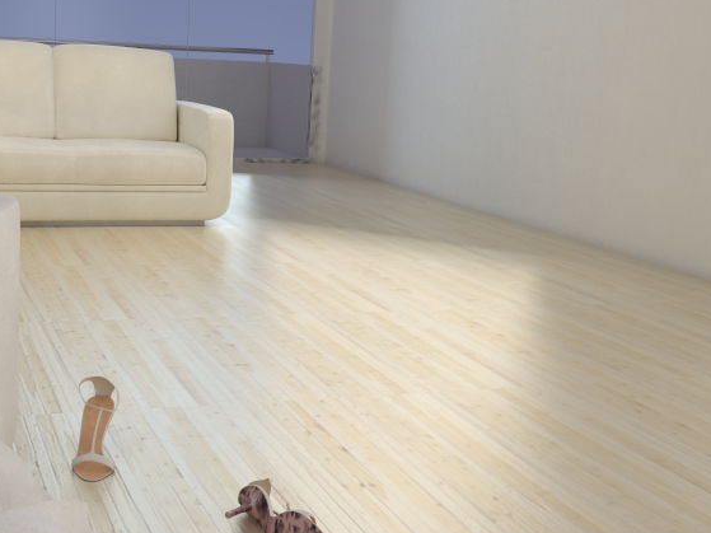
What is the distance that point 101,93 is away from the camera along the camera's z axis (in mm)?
5752

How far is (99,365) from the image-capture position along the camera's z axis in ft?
9.95

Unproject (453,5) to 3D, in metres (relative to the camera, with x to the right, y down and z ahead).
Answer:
(0.60, -1.60, 6.94)

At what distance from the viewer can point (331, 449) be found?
2.51 metres

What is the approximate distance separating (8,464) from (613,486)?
4.23 feet

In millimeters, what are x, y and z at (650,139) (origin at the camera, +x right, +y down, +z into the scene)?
(1333, -578, 5207)

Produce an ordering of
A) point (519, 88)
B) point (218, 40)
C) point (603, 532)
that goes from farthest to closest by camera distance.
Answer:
1. point (218, 40)
2. point (519, 88)
3. point (603, 532)

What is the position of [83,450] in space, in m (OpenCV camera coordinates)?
(-0.57, 0.39, 2.35)

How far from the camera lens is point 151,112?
5852 mm

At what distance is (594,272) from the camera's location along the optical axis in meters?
4.89

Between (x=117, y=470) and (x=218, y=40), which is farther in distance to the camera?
(x=218, y=40)

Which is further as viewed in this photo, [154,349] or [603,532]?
[154,349]

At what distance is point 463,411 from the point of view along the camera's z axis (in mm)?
2852

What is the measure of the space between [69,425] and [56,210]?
2.84 meters

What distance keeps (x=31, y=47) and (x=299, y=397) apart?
11.5 ft

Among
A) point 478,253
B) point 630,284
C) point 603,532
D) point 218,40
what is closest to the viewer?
point 603,532

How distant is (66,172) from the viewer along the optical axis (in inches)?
204

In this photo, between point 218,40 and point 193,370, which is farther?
point 218,40

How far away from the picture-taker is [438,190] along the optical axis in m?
7.18

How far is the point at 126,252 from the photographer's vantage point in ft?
15.4

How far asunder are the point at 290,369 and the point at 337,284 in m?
1.22

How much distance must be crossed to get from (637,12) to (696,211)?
1.01m

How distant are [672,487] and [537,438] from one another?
0.36m
